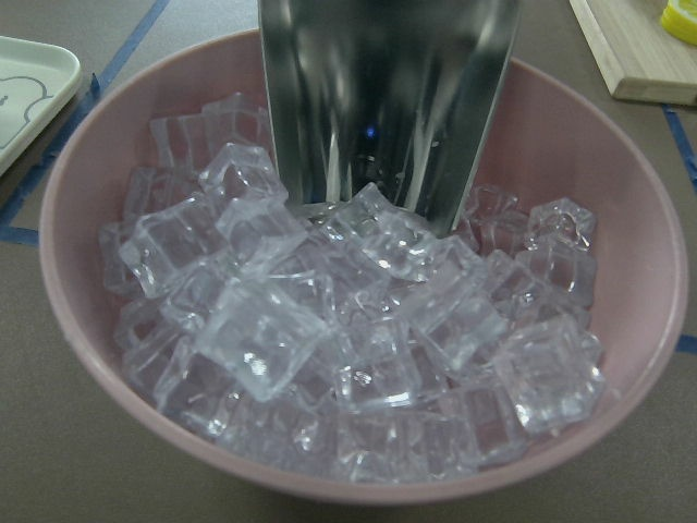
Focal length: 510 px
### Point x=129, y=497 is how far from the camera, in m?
0.192

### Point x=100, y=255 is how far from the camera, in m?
0.167

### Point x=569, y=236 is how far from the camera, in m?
0.199

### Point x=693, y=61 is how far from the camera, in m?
0.386

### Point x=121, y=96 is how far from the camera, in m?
0.182

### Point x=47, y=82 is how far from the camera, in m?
0.333

